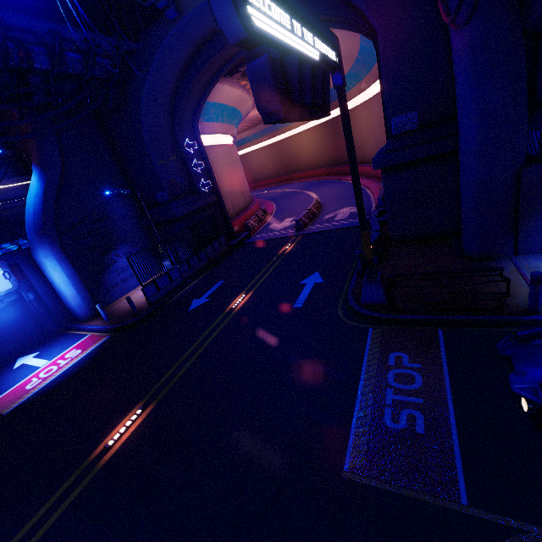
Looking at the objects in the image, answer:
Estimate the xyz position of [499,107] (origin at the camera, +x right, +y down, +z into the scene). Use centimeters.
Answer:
(642, -461, 762)

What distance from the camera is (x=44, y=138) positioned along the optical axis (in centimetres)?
1416

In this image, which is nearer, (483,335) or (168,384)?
(483,335)

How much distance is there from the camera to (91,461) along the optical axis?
22.1 ft

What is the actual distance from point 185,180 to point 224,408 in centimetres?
1620

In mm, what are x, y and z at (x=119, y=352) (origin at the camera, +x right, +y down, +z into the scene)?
(-6293, 3402, 11281)

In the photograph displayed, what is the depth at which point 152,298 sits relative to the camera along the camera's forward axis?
47.8 feet

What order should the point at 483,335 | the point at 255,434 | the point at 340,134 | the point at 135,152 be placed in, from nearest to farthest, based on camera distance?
the point at 255,434 → the point at 483,335 → the point at 135,152 → the point at 340,134

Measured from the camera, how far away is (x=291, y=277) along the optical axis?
13.0 metres

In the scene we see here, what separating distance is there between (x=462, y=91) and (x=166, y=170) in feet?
51.6

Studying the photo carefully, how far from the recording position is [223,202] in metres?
22.1

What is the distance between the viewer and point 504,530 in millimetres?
3689

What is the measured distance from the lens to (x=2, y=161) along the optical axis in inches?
745

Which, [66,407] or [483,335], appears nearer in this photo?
[483,335]

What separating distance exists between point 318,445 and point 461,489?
237 centimetres

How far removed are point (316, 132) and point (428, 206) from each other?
36.2 m

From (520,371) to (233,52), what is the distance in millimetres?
19812

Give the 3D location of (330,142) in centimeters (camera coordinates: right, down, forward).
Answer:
(881, -1894, 4000)

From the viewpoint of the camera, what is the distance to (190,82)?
16.2 meters

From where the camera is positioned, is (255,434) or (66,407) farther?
(66,407)

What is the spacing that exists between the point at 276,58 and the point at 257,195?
47.0 metres

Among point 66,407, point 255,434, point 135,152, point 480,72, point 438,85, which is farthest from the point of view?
point 135,152

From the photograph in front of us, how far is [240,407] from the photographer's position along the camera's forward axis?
687 cm
